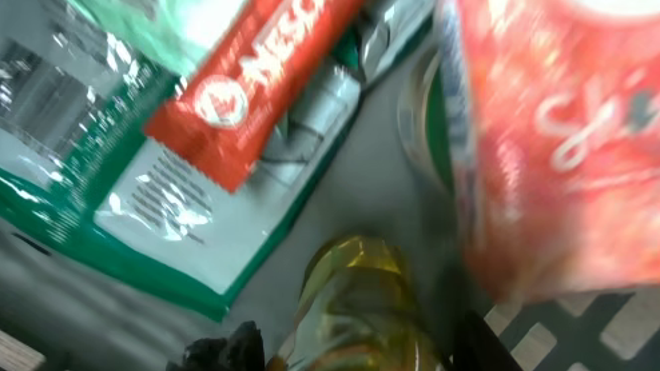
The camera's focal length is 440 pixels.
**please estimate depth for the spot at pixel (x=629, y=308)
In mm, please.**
124mm

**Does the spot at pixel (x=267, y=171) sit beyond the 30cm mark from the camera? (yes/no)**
no

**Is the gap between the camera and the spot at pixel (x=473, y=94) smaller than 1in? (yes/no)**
no

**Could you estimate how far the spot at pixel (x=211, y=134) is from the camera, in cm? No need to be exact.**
13cm

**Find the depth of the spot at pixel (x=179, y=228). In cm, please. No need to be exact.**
18cm

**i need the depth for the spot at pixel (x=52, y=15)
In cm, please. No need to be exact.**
16cm

